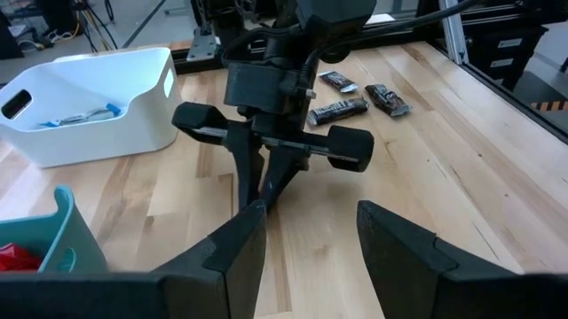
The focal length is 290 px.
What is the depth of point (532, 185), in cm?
27.1
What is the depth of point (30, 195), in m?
0.320
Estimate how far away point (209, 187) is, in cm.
30.6
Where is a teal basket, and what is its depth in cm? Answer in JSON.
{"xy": [64, 225], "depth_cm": 18.1}
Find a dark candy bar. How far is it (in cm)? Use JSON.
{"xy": [385, 98], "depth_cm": 37.9}
